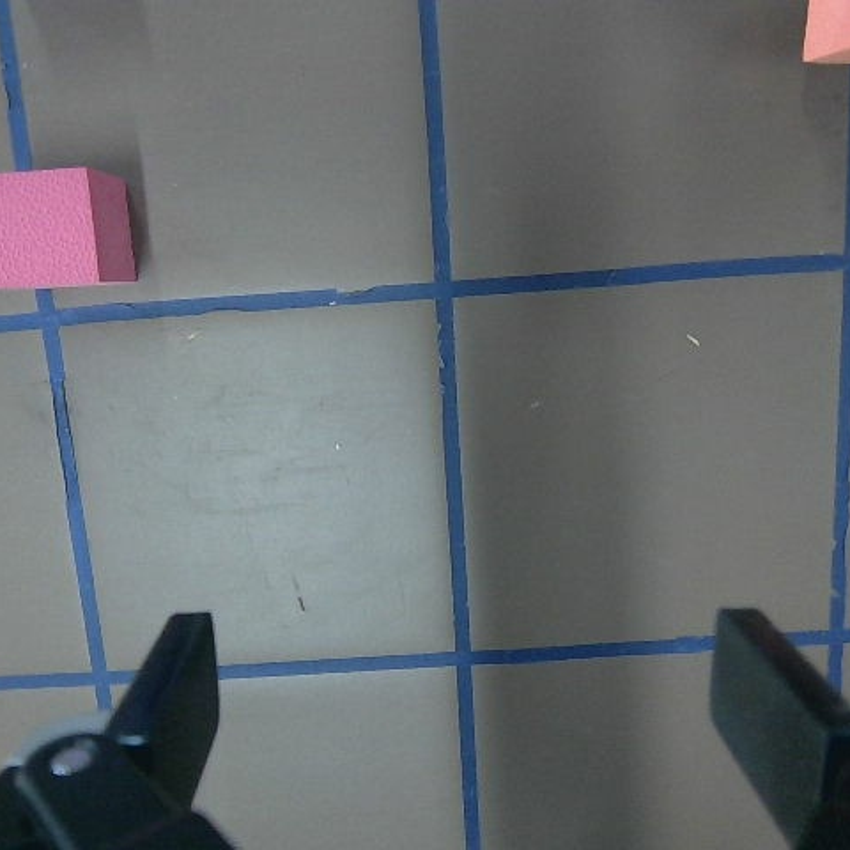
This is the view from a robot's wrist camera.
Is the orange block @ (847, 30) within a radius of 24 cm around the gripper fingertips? no
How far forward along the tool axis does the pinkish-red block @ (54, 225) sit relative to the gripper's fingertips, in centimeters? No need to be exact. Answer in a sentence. In the pointing direction, the distance still to close between the jaws and the pinkish-red block @ (54, 225) is 29 cm.
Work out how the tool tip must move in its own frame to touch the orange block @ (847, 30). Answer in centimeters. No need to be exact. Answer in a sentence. The hand-frame displacement from the fingertips to the orange block @ (847, 30) is 20 cm right, 17 cm up and 29 cm forward.
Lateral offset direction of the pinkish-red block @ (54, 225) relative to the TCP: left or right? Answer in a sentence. The side of the gripper that the pinkish-red block @ (54, 225) is on is the left.
